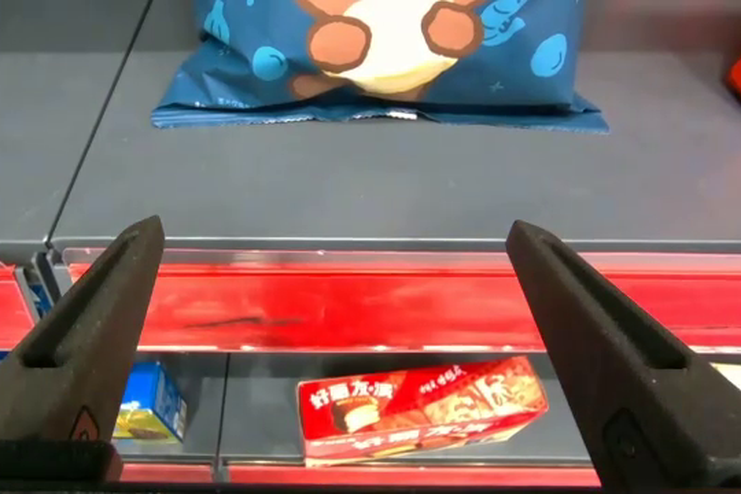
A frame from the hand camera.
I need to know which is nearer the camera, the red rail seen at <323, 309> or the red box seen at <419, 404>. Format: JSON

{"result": "red rail"}

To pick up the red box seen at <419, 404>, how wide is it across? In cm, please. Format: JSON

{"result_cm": 8.4}

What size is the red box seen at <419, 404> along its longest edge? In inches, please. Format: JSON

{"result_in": 9.3}

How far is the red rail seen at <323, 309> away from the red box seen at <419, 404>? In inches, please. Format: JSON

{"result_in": 11.8}

